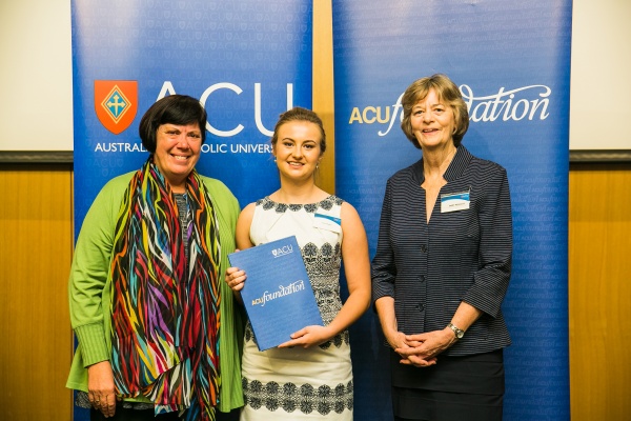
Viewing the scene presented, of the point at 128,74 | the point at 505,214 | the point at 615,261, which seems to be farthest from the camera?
the point at 615,261

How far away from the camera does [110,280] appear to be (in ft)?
7.14

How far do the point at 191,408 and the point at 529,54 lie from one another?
6.69 ft

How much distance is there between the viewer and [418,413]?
2.13 metres

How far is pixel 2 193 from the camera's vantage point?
11.8 feet

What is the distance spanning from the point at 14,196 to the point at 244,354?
6.84ft

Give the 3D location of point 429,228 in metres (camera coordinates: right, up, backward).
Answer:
(0.40, -0.06, -2.11)

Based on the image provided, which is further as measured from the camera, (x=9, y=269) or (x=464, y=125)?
(x=9, y=269)

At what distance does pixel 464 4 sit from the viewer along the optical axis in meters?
2.68

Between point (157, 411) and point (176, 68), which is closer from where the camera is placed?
point (157, 411)

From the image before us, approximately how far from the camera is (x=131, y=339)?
212cm

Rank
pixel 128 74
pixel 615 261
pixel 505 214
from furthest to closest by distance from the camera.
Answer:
pixel 615 261 → pixel 128 74 → pixel 505 214

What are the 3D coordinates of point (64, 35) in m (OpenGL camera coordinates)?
(-1.48, 1.04, -3.54)

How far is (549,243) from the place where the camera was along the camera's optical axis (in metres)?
2.64

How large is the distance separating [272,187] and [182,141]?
607mm

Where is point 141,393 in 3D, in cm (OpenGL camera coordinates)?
(-62, -65, -212)

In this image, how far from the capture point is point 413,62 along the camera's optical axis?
2.73 meters

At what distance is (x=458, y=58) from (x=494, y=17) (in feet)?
0.77

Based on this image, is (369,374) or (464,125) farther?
(369,374)

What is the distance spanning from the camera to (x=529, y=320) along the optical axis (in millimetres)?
2664

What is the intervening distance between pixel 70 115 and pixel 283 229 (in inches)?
76.6

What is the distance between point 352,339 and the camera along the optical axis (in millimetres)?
2830

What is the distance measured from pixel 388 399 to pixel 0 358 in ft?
7.74
